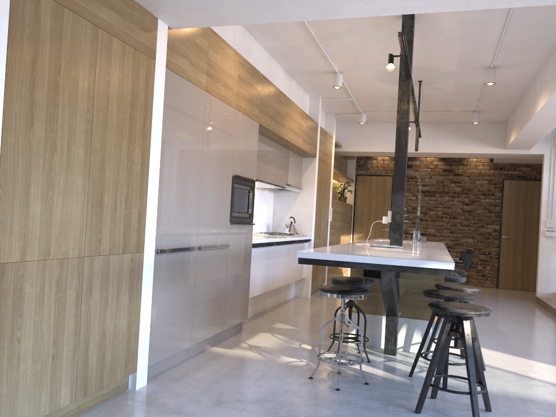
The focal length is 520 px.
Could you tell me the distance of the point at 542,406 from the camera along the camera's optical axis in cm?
326

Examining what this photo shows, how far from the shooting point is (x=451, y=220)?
1031cm

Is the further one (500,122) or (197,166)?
(500,122)

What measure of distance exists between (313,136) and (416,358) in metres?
4.05

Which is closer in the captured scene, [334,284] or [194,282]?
[194,282]

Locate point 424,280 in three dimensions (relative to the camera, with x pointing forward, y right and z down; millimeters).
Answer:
(4456, 1261, 619)

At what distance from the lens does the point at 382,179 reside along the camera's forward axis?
35.2 ft

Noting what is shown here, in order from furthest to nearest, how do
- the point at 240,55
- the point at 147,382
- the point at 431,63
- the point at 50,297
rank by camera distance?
1. the point at 431,63
2. the point at 240,55
3. the point at 147,382
4. the point at 50,297

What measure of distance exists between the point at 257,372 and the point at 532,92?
470 cm

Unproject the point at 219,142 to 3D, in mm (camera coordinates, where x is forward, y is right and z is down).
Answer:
(4100, -465, -525)

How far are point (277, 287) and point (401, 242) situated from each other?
206 cm

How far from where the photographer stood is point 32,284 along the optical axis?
2.25 metres

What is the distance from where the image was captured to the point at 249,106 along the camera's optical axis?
471 centimetres

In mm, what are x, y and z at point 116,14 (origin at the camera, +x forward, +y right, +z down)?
(2745, -856, -1026)

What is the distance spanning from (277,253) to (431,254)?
109 inches

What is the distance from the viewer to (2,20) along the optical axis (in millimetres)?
2038

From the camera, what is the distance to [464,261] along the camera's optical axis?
6.76 meters

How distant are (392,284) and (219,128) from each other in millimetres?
1780

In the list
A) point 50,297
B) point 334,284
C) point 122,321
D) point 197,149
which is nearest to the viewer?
point 50,297

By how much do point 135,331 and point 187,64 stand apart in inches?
70.6

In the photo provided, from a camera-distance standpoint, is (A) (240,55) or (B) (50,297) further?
(A) (240,55)

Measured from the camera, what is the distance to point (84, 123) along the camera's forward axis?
8.31 ft

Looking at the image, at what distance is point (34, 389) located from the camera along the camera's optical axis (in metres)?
2.29
